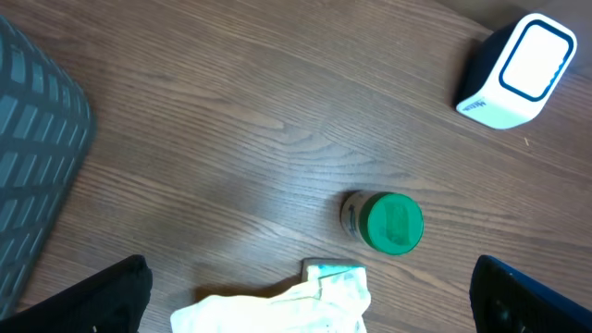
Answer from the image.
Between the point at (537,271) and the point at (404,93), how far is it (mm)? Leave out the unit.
334
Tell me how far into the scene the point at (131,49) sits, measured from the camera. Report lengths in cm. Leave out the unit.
35.2
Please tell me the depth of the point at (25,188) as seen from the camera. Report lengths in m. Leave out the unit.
0.228
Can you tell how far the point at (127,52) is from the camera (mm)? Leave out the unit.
351
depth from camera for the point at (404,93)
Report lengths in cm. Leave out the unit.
41.7
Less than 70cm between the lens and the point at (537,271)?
yes
